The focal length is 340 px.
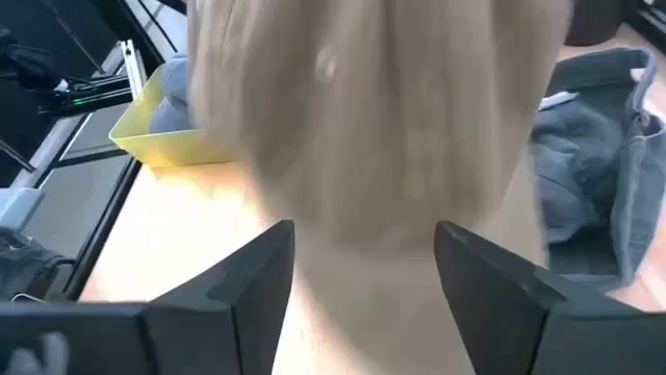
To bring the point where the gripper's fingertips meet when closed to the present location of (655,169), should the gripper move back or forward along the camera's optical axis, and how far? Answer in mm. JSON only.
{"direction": "forward", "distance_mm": 144}

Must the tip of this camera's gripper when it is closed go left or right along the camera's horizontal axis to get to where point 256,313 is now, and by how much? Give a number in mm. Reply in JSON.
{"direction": "left", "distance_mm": 26}

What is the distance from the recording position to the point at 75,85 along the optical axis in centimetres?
66.6

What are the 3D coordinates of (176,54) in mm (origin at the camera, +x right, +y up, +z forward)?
(-177, 150, 384)

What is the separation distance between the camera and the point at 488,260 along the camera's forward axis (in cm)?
7.7

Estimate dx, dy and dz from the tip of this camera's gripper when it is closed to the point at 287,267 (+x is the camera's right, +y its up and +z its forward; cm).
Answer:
(-2.3, -0.4, -1.4)

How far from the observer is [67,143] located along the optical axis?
2392mm

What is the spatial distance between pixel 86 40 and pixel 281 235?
132.71 inches

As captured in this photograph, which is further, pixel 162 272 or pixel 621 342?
pixel 162 272

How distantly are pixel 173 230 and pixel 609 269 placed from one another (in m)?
0.44

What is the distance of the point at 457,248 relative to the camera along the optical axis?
8.9cm

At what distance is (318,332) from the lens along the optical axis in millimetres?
300

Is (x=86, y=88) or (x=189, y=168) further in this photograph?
(x=86, y=88)

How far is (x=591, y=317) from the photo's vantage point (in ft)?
0.17

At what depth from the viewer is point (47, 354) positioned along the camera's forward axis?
1.40 inches

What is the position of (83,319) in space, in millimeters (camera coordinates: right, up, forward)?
(-26, -14, 35)

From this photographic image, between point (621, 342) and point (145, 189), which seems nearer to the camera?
point (621, 342)

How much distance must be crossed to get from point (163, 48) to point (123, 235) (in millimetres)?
350

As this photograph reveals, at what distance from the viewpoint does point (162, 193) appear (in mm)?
470

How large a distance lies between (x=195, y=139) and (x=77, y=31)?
116.45 inches

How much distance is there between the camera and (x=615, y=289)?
0.25m

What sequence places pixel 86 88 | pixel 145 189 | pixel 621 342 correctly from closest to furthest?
pixel 621 342, pixel 145 189, pixel 86 88

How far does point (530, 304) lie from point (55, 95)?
2.759ft

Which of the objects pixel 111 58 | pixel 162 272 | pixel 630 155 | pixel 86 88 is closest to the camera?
pixel 630 155

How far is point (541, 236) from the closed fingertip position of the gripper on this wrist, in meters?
0.23

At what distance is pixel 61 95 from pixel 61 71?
46 millimetres

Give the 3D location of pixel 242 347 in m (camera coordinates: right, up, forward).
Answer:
(-0.017, -0.031, 0.065)
